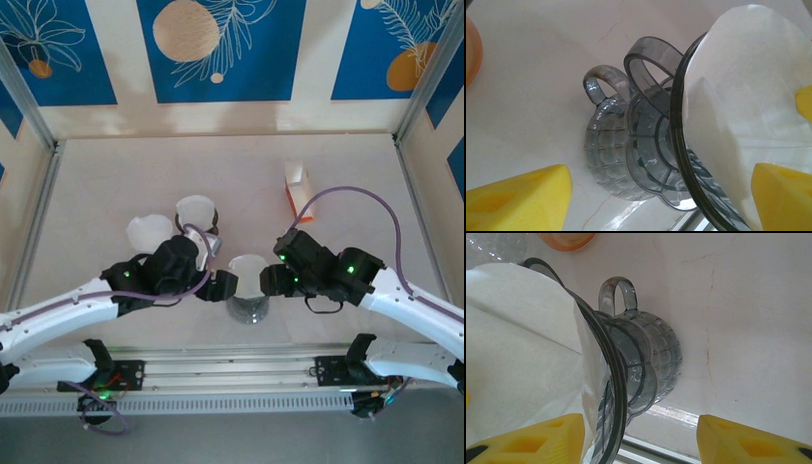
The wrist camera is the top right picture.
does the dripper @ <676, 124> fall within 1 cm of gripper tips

No

